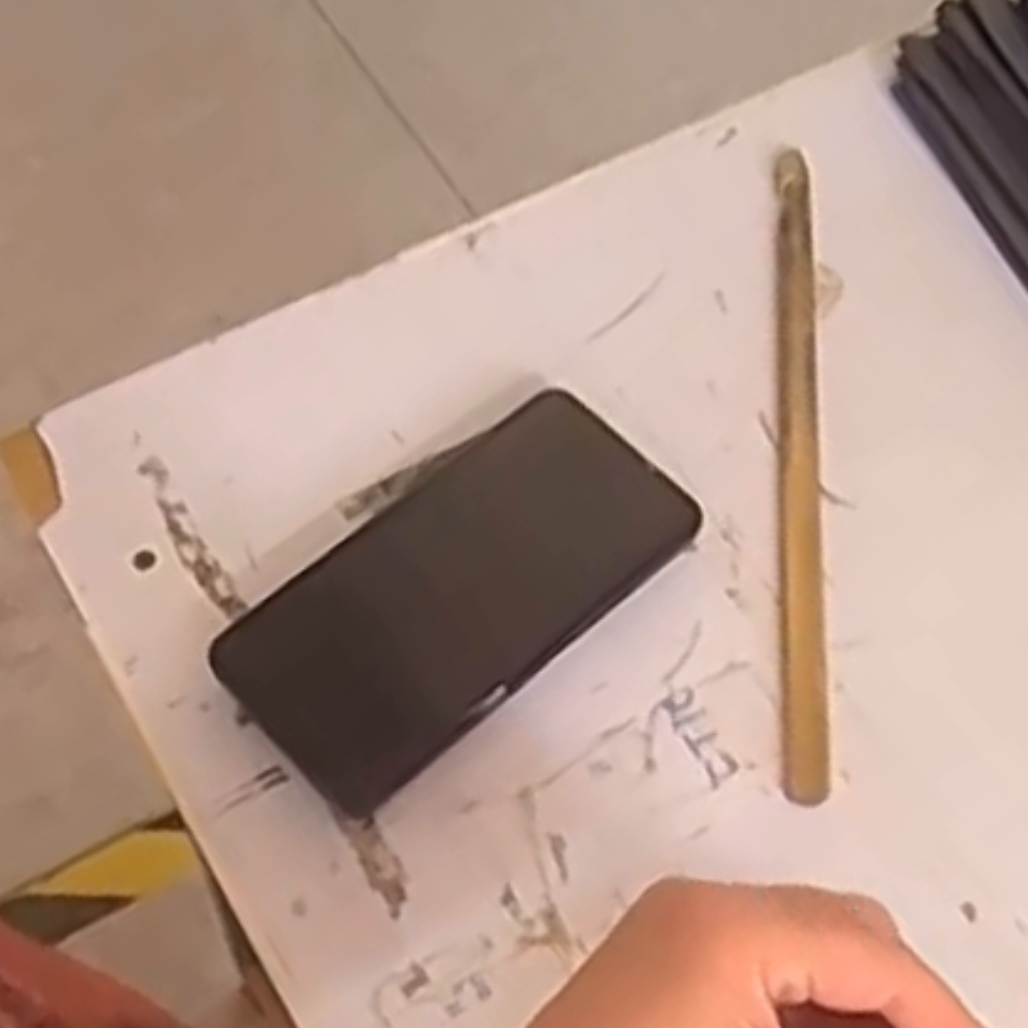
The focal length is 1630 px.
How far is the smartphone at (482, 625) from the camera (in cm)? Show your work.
Edges: (272, 745), (627, 440)
Actual size parallel to the image plane ~ 15.7 cm
Size in the image = sqrt((627 - 272)**2 + (745 - 440)**2) = 468 px
Distance from the camera = focal length * actual size / size in the image = 1630 * 15.7 / 468 = 54.7 cm
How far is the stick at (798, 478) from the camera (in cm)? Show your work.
Edges: (793, 148), (806, 808)
Actual size parallel to the image plane ~ 23.8 cm
Size in the image = sqrt((806 - 793)**2 + (808 - 148)**2) = 660 px
Distance from the camera = focal length * actual size / size in the image = 1630 * 23.8 / 660 = 58.8 cm
